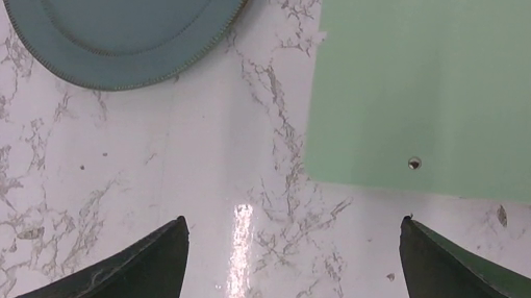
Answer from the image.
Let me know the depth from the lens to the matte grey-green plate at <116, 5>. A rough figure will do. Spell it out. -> Thirty-one centimetres.
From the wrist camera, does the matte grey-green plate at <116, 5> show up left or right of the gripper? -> Left.
